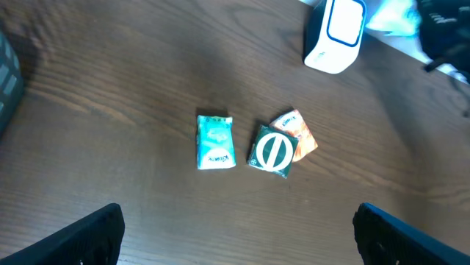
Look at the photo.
The round logo at (281, 140): how wide?
around 0.055 m
What is the real-world size of the teal packet at (216, 151) at its longest?
around 0.072 m
Estimate the teal packet at (216, 151)'s real width, not how big it looks in the image.
around 0.048 m
Depth comparison between the round logo at (281, 140) and the white barcode scanner at (335, 26): which is farther?
the white barcode scanner
Quick one: depth of the teal packet at (216, 151)?
around 0.330 m
